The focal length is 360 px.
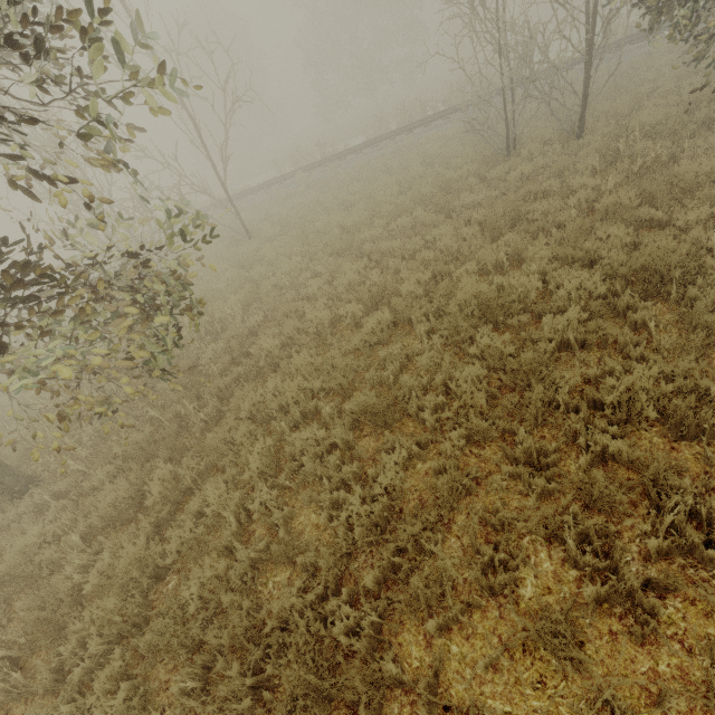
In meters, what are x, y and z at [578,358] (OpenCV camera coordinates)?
(2.97, 0.01, 4.81)

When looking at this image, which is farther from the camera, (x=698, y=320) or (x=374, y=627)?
(x=698, y=320)

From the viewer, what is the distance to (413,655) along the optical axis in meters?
3.07

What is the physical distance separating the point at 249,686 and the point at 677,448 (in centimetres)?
460

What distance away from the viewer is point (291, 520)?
447cm

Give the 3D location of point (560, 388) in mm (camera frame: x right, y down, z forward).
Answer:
(2499, 379, 4406)

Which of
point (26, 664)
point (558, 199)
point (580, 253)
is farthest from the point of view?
point (558, 199)

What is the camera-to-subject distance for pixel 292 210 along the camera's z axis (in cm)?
1655

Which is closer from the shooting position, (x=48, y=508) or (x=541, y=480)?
(x=541, y=480)

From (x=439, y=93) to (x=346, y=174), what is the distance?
21.3 m

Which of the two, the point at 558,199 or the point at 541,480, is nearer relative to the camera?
the point at 541,480

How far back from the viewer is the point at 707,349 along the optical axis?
3984mm

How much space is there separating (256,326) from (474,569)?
680 cm

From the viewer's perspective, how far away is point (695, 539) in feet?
9.10

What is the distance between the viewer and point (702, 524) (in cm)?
306

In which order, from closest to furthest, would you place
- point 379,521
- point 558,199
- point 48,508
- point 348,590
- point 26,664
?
point 348,590
point 379,521
point 26,664
point 48,508
point 558,199

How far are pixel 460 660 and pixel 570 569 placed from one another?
1218 mm

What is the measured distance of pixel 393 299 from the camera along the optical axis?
6.52 meters

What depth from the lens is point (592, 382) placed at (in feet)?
14.5

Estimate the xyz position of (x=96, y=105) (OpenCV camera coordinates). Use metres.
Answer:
(-2.13, -2.06, 2.92)

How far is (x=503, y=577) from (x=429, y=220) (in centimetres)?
823

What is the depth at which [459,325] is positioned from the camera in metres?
5.80
